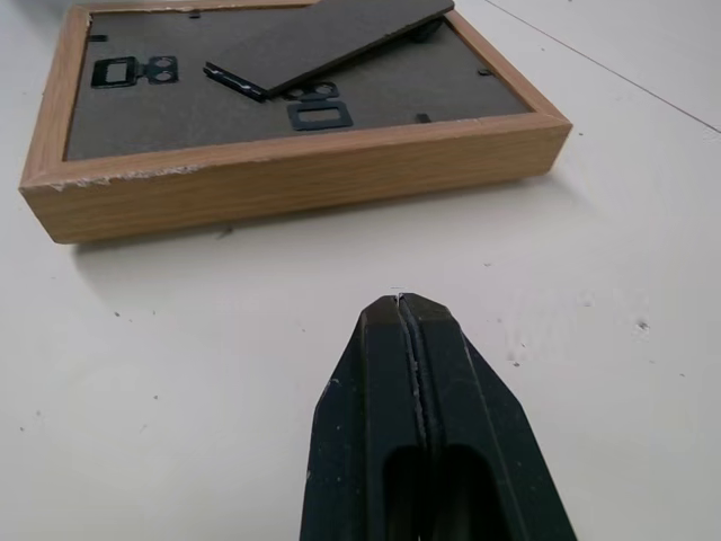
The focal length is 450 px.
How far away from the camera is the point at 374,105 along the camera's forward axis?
162 mm

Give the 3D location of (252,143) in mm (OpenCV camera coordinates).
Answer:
(-31, -38, 132)

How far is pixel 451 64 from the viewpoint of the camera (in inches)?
7.42

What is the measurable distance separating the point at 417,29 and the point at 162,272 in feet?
0.512

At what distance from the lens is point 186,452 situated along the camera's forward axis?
96mm

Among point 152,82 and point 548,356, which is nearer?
point 548,356

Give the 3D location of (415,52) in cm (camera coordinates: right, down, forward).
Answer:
(2.6, -9.6, 19.4)

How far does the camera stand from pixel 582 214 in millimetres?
156

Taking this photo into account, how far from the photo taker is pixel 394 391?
0.065 m

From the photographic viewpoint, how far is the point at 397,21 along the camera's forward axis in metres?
0.193

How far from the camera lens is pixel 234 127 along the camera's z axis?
0.147 metres

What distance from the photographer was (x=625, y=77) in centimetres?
21.9

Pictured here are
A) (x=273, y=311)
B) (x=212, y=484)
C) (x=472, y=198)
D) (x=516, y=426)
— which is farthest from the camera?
(x=472, y=198)

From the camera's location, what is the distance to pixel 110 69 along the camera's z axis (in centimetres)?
16.8

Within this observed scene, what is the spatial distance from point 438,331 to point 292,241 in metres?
0.076

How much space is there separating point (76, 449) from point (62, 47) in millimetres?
157

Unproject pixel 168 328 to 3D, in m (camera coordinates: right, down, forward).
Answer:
(-0.049, 0.015, 0.116)

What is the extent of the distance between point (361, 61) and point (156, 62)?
0.082 meters

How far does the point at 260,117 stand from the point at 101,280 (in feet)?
0.240

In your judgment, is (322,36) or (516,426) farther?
(322,36)

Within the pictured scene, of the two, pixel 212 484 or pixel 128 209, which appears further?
pixel 128 209

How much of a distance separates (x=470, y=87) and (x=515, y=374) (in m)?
0.117

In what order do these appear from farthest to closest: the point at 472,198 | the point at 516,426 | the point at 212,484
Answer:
the point at 472,198, the point at 212,484, the point at 516,426
